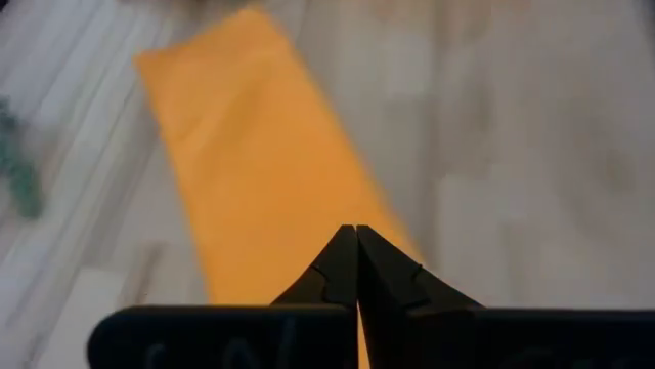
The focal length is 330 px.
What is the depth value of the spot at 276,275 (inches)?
About 9.5 in from the camera.
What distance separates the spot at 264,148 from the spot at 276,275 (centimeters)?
Close to 10.9 cm.
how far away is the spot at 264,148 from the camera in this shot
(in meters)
Maybe 0.287 m.
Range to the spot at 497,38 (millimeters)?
That's 317 mm.
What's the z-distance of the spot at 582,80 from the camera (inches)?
About 11.4 in from the camera.
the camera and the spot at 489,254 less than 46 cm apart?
yes
